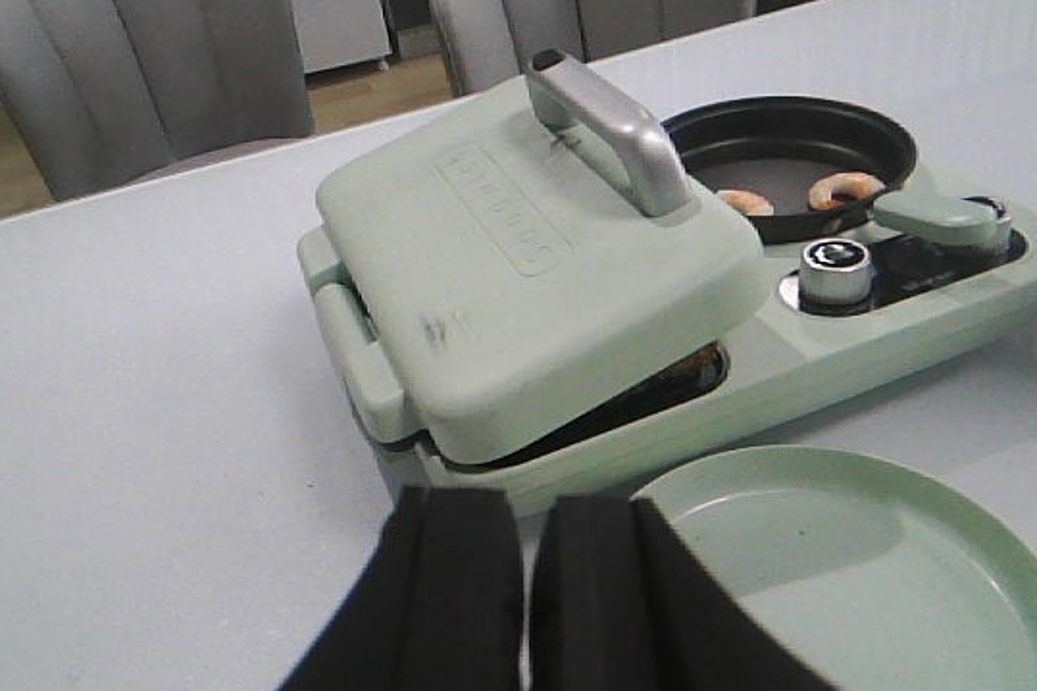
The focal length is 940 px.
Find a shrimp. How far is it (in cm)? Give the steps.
Location: (835, 189)
Opposite edges: (809, 198), (875, 177)
Span in pixels = sqrt((875 - 809)**2 + (198 - 177)**2) = 69 px
Physical span ~ 4.1 cm
Depth = focal length * physical span / span in pixels = 940 * 4.1 / 69 = 55.9 cm
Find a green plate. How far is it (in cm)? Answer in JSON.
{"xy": [884, 578], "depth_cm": 39.1}
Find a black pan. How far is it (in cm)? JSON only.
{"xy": [768, 145], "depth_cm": 62.3}
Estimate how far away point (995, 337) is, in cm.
47.4
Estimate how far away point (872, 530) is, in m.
0.413
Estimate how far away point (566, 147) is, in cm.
48.7
